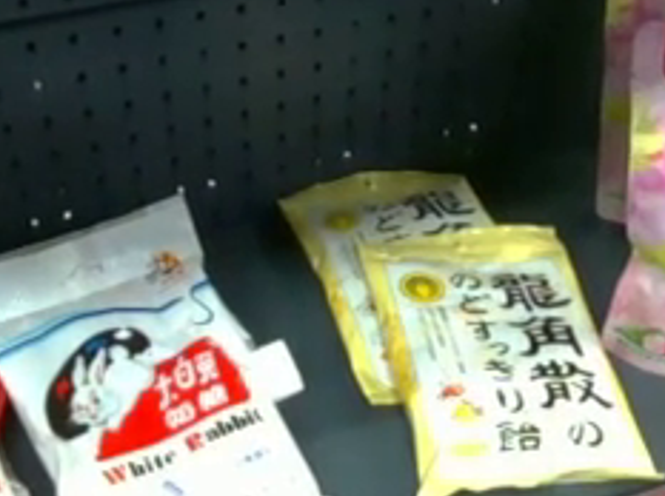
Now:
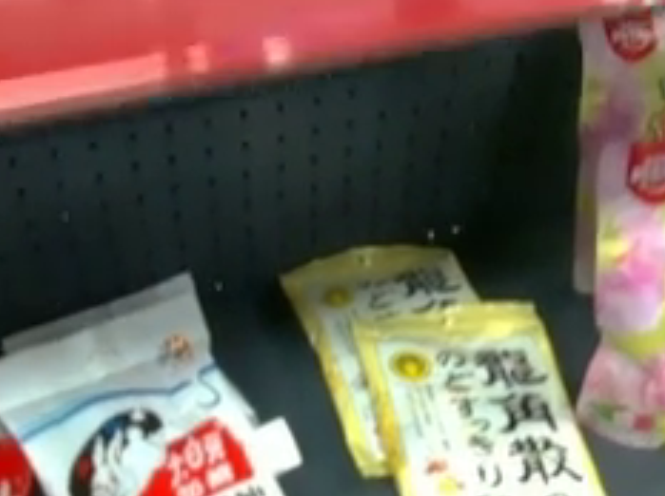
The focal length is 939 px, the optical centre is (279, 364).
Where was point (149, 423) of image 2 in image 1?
[136, 342]
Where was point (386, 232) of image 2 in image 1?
[394, 152]
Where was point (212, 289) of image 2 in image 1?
[207, 211]
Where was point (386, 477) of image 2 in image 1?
[396, 404]
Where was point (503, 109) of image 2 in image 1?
[522, 16]
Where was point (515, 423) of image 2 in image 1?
[536, 347]
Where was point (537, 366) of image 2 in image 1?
[560, 290]
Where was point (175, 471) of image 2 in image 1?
[163, 393]
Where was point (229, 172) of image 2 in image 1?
[224, 77]
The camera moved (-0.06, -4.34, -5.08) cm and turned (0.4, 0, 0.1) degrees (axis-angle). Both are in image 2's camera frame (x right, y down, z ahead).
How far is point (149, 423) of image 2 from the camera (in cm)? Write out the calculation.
Match in image 1: (136, 342)
Lens distortion: small
With the camera's turn undone = (136, 342) rotated by (-0.4, 0, -0.1) degrees = (136, 349)
Shift in y = 349 - 423 = -74 px
Pixels from centre = 349 - 364 = -15 px
Depth = (focal length * move down - pixels from centre * move ahead) / shift = (939 * (-4.34) - (-15) * (-5.08)) / (-74) = (-4075.26 - 76.2) / (-74) = -4151.46 / (-74) = 56.1 cm
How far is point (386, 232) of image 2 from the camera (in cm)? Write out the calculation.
Match in image 1: (394, 152)
Lens distortion: small
With the camera's turn undone = (394, 152) rotated by (-0.4, 0, -0.1) degrees = (393, 159)
Shift in y = 159 - 232 = -73 px
Pixels from centre = 159 - 364 = -205 px
Depth = (focal length * move down - pixels from centre * move ahead) / shift = (939 * (-4.34) - (-205) * (-5.08)) / (-73) = (-4075.26 - 1041.4) / (-73) = -5116.66 / (-73) = 70.1 cm
